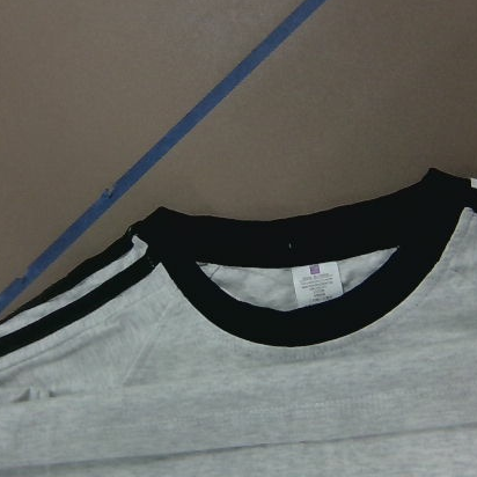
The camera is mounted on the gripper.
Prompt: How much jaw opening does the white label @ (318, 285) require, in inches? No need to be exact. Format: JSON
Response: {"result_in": 1}

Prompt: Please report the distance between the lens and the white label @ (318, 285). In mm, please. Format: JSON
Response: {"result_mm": 302}

